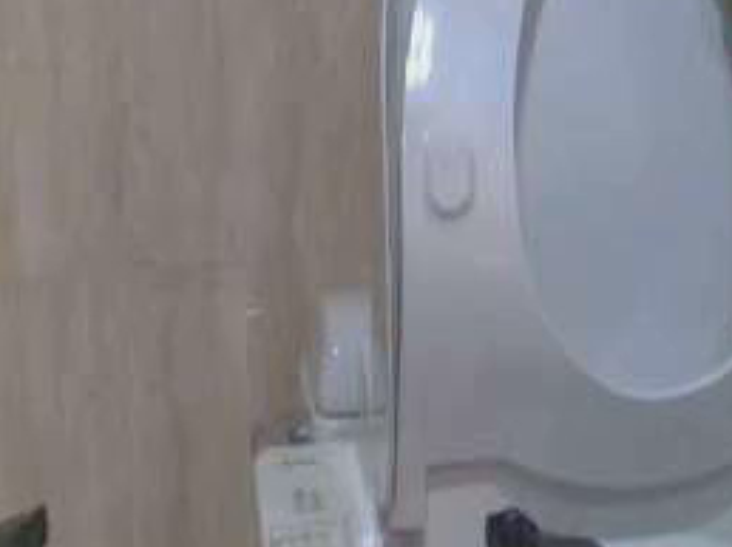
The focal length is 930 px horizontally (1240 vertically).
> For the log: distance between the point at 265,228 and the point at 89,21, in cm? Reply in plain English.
The direct distance between the point at 265,228 and the point at 89,21 works out to 24.1cm.
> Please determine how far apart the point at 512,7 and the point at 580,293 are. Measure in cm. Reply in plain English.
The distance separating the point at 512,7 and the point at 580,293 is roughly 17.3cm.
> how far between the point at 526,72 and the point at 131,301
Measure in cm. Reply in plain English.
Taking depth into account, the point at 526,72 and the point at 131,301 are 44.4cm apart.
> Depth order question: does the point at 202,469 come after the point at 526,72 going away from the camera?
Yes
